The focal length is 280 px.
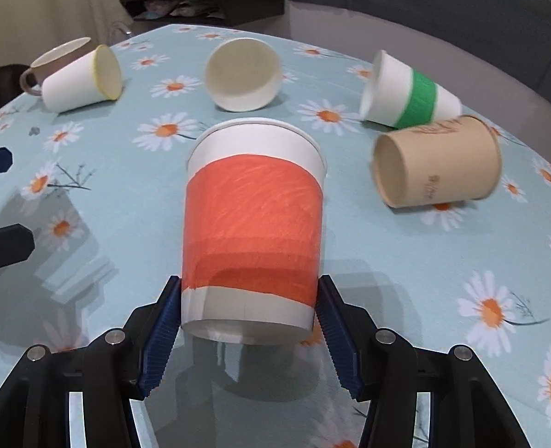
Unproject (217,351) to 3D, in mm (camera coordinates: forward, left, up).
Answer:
(129, 27, -64)

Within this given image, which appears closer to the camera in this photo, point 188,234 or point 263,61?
point 188,234

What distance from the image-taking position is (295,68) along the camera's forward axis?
335mm

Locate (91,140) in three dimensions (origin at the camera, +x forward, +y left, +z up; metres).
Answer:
(0.228, 0.180, 0.082)

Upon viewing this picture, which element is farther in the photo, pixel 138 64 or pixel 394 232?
pixel 138 64

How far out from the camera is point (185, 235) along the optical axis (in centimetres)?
11.5

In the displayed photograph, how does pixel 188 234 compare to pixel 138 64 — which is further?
pixel 138 64

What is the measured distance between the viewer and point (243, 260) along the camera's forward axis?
97 mm

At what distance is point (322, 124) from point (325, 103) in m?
0.044

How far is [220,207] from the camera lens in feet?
0.350

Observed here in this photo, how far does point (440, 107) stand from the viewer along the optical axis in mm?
211

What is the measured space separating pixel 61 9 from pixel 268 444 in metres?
1.369

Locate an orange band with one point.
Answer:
(252, 232)

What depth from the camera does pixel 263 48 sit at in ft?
0.715

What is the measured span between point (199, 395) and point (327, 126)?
9.28 inches

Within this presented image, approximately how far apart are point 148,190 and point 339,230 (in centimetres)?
13.7

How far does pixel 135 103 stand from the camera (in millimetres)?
272

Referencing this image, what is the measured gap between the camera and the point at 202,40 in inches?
16.55
